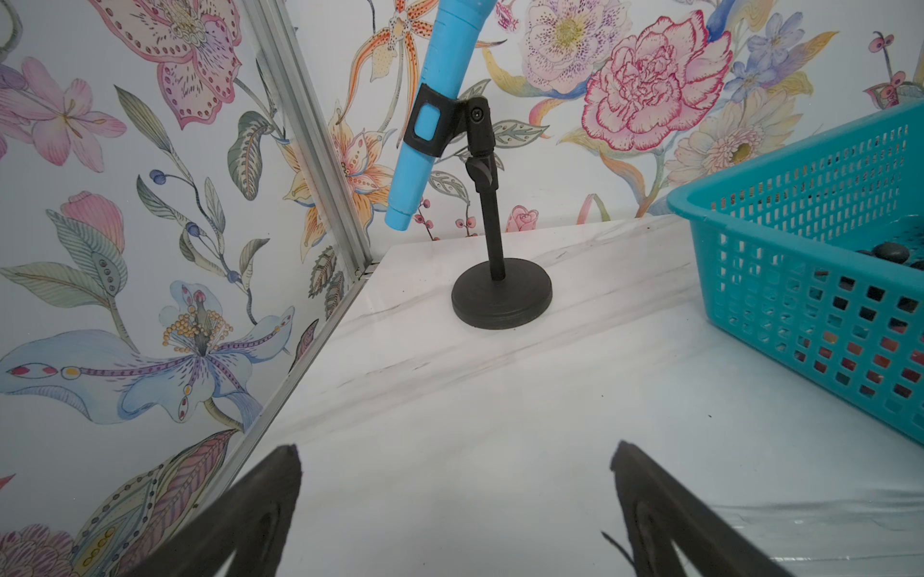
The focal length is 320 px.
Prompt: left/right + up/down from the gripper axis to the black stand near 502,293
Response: 0.045 m right, 0.073 m down.

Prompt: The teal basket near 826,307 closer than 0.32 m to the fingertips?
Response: Yes.

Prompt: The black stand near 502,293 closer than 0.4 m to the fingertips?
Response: Yes.

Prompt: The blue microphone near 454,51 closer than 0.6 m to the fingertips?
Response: Yes.

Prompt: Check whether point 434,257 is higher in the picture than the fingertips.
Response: Yes.

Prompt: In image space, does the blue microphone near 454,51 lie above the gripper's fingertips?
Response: Yes.

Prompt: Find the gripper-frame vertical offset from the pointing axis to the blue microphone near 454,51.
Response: 0.123 m up.

